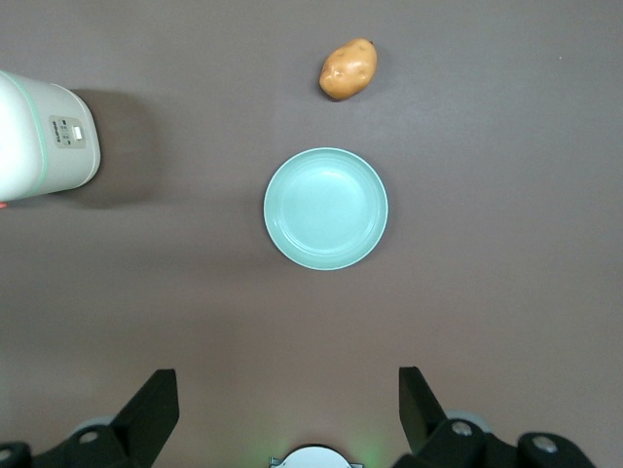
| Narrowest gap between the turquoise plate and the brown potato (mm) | 71 |
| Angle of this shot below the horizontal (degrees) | 77 |
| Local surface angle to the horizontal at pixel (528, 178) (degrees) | 0 |
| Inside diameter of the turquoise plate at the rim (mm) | 182 |
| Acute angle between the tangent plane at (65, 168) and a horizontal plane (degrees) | 88 |
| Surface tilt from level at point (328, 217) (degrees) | 1 |
